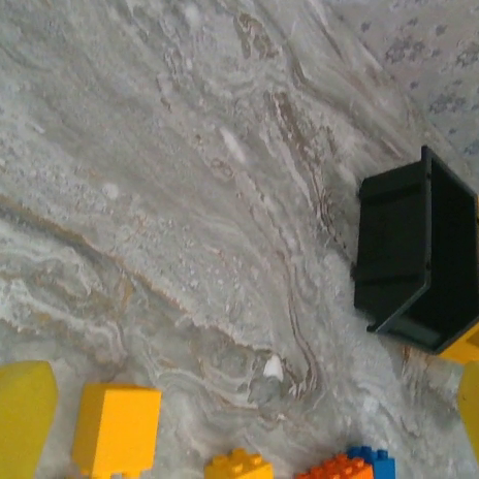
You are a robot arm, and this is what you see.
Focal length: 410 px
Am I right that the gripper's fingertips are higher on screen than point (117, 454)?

Yes.

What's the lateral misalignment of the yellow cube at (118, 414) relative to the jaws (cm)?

Left 6.8 cm.

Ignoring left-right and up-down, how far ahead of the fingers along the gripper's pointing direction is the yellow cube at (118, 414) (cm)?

7.2 cm.

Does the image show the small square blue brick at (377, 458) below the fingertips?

Yes.

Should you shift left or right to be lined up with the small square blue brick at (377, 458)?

Right.

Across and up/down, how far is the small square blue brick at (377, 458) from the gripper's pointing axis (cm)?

Right 10.2 cm; down 24.1 cm.

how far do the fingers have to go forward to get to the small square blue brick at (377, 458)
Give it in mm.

151 mm.

